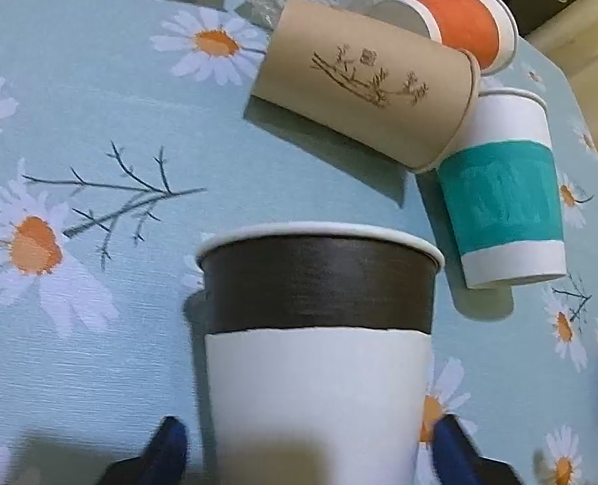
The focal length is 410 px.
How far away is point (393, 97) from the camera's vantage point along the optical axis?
162 millimetres

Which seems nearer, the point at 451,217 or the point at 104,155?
the point at 104,155

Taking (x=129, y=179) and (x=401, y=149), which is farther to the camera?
(x=401, y=149)

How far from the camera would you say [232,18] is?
210mm

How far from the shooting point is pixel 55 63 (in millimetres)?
154

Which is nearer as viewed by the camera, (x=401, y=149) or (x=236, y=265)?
(x=236, y=265)

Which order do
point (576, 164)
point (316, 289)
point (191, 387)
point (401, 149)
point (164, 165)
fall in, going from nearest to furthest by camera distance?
point (316, 289) → point (191, 387) → point (164, 165) → point (401, 149) → point (576, 164)

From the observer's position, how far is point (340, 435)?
3.35 inches

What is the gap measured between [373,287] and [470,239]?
0.115m

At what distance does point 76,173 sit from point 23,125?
3.6 cm

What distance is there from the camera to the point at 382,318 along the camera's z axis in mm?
92

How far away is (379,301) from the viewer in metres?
0.092

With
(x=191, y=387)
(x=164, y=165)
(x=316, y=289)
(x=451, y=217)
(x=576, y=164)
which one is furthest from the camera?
(x=576, y=164)

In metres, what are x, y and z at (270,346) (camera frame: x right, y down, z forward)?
(-0.006, 0.023, 0.090)

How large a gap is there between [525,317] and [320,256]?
0.192m

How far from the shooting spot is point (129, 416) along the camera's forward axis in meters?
0.119

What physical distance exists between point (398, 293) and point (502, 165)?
11.5 centimetres

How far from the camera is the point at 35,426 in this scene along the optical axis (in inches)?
4.10

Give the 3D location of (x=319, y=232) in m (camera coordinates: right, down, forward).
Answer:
(0.005, -0.002, 0.092)

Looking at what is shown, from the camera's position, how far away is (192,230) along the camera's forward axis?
154 millimetres

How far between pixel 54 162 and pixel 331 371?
0.130m

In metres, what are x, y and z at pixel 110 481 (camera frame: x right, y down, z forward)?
(-0.044, 0.053, 0.077)

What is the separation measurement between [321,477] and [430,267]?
0.059m
